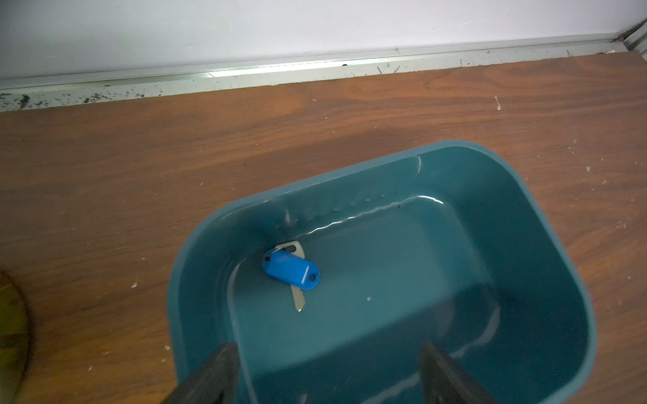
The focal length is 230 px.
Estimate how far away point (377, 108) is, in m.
0.261
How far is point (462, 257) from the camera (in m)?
0.213
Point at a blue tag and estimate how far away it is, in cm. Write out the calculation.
Pixel: (293, 270)
Edge pixels: (263, 257), (318, 280)
Apparent span = √((318 − 263)² + (280 − 257)²) = 60 px
Actual span ≈ 4.8 cm
Depth = focal length × actual span ÷ apparent span = 230 × 4.8 ÷ 60 = 18.4 cm
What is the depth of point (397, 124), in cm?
25.7
